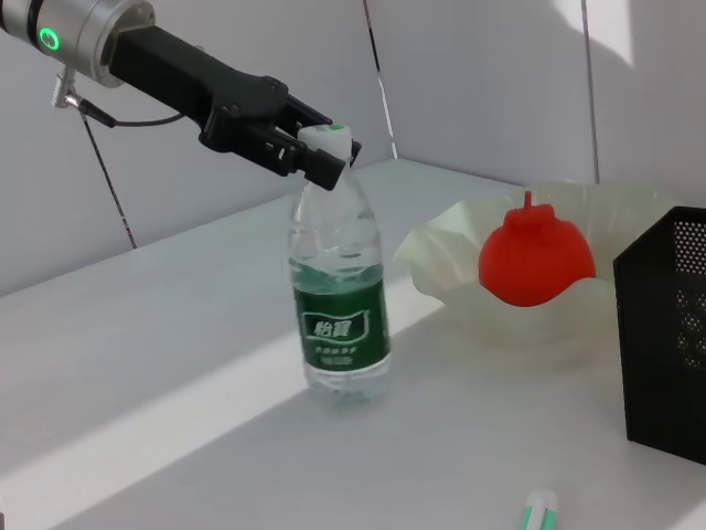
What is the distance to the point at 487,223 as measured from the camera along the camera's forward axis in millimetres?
590

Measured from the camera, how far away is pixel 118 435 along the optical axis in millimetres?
483

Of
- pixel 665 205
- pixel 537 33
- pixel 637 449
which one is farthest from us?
pixel 537 33

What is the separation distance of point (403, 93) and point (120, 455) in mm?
649

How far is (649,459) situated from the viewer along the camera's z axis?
0.344m

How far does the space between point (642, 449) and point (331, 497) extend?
16.7cm

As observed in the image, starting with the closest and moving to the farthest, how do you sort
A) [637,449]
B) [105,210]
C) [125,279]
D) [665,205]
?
[637,449], [665,205], [125,279], [105,210]

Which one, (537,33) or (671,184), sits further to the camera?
(537,33)

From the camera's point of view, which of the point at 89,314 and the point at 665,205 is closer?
the point at 665,205

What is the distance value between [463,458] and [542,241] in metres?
0.192

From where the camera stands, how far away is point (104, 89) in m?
0.849

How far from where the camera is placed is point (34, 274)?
867 millimetres

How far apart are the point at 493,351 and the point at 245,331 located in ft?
0.754

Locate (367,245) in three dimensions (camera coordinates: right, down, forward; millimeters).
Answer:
(5, -13, 403)

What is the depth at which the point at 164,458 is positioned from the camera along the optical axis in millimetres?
443

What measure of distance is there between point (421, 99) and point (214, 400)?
553 mm

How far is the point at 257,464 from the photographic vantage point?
41.1 cm

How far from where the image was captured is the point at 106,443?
18.79 inches

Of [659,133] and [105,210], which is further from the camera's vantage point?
[105,210]

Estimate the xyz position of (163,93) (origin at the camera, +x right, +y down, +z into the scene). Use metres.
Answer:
(-0.117, -0.103, 0.401)

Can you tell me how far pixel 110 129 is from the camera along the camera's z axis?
857 millimetres

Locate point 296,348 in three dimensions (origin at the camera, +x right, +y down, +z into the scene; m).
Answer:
(-0.052, 0.067, 0.543)

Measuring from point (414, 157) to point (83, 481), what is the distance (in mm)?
672
